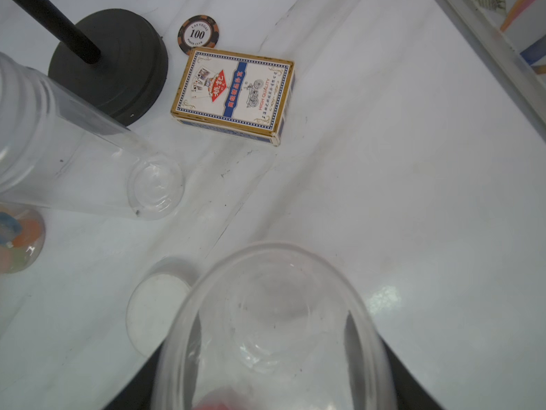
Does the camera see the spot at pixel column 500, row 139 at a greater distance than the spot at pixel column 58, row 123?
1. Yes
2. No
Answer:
1.
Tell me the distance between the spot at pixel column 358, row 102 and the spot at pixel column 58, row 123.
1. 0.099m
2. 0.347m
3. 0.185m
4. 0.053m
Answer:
3.
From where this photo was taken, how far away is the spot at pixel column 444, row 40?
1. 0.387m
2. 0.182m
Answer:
2.
